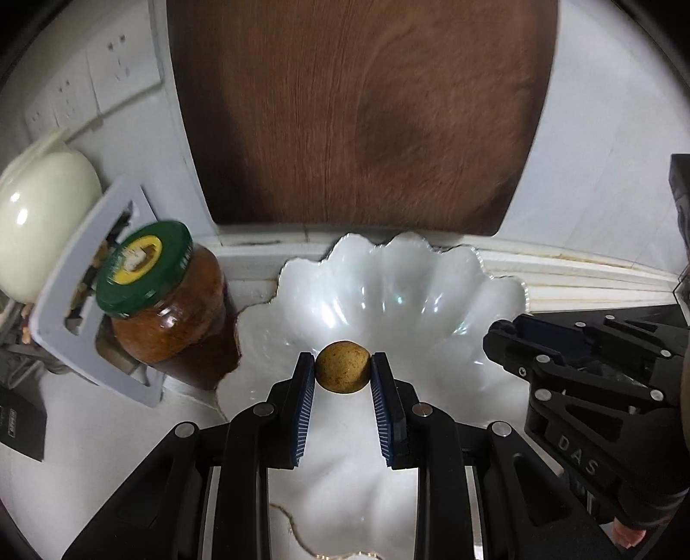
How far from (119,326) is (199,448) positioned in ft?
0.446

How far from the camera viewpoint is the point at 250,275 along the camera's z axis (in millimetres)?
302

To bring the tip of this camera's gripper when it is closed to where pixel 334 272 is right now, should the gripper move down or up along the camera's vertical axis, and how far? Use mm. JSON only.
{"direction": "up", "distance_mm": 53}

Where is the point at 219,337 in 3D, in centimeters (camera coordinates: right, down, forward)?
(-9.0, 3.3, 17.8)

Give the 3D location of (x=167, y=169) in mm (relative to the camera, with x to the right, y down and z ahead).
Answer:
(-171, -121, 200)

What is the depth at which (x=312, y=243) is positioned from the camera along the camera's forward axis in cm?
28.3

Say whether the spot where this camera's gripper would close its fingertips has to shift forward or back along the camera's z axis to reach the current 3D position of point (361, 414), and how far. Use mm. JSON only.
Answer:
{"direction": "forward", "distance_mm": 82}

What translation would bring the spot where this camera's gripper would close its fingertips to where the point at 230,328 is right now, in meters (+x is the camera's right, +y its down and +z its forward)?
(-0.086, -0.006, 0.060)

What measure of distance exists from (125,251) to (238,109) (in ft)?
0.419

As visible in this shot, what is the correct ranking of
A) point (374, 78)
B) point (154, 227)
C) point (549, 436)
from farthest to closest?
point (154, 227), point (374, 78), point (549, 436)

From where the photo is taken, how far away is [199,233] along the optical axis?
0.894ft

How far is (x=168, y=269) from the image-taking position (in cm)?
13.2

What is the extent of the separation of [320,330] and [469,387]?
154 millimetres

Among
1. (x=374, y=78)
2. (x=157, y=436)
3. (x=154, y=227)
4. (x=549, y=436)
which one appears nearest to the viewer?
(x=549, y=436)

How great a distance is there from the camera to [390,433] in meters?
0.074

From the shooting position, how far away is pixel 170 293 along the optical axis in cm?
13.8

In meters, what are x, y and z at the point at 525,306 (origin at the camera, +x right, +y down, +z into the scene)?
(0.178, 0.014, 0.211)

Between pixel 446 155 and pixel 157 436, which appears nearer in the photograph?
pixel 446 155

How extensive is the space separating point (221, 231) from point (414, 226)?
0.206 meters

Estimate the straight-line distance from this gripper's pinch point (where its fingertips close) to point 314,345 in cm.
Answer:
11.4

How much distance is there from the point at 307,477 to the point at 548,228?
1.184 feet

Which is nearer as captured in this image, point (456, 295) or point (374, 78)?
point (374, 78)

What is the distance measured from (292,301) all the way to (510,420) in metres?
0.228

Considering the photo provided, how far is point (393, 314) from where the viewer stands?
0.269 metres

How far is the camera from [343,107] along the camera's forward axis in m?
0.143

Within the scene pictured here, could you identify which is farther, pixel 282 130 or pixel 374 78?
pixel 282 130

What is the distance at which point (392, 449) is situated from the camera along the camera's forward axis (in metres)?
0.069
